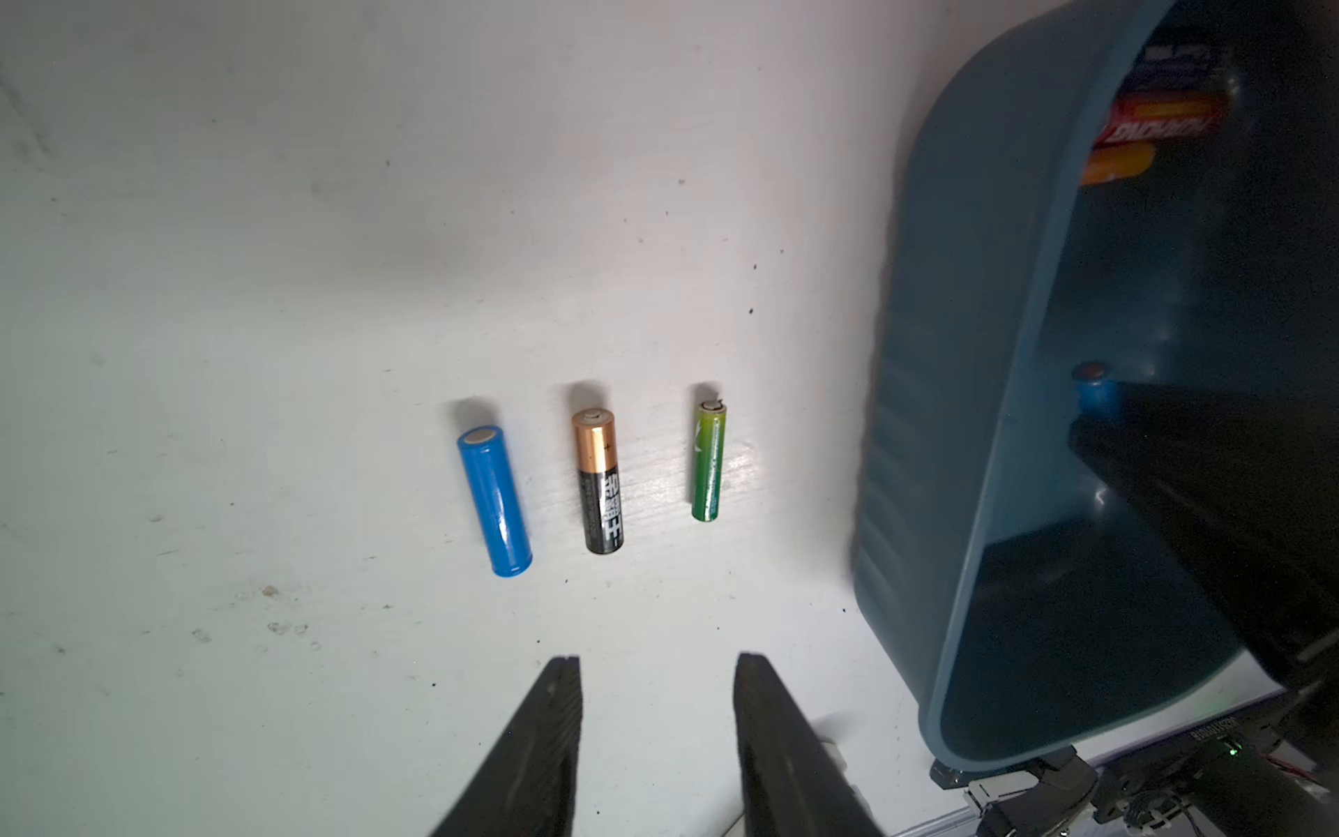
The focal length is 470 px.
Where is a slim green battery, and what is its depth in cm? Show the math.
Position in the image: (706, 464)
Edges: (704, 521), (712, 399)
Span in the image = √((712 - 704)² + (521 - 399)²) = 122 px
True span ≈ 4.4 cm
Distance from the camera = focal length × true span / span in the image = 470 × 4.4 / 122 = 17.0 cm
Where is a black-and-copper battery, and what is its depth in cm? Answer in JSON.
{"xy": [600, 482], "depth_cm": 15.3}
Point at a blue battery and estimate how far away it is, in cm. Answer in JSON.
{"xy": [494, 499], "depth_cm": 14.7}
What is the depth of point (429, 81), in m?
0.115
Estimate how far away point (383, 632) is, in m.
0.172
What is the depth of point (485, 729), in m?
0.202
